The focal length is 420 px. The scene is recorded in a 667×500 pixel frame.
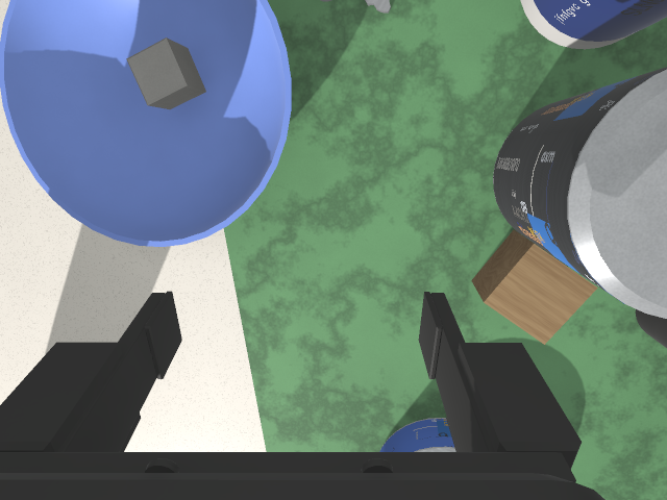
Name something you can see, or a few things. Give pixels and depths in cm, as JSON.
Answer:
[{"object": "cube", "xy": [166, 74], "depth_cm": 20.9}, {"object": "block", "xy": [530, 288], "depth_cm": 19.8}, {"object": "bowl", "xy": [131, 143], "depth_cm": 24.5}, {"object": "can", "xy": [595, 186], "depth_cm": 11.6}]

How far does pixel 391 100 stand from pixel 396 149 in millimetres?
25

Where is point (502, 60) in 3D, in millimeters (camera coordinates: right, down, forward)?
(84, -94, 211)

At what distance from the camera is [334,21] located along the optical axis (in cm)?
21.8

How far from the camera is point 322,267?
249mm

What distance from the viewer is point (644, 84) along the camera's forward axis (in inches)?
4.41

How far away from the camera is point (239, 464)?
70 millimetres

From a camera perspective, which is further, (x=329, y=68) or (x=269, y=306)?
(x=269, y=306)

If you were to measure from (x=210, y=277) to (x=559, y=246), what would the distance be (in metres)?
0.20

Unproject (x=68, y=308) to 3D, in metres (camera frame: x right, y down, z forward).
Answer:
(-0.178, 0.039, 0.283)

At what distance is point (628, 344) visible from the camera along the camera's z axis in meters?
0.23

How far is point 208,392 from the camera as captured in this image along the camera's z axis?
28.1 cm

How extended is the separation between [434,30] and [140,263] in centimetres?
21.7

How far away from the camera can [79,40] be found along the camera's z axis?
226 millimetres

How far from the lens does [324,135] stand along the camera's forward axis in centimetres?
23.2

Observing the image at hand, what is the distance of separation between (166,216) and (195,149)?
0.04 m

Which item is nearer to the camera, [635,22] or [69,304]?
[635,22]
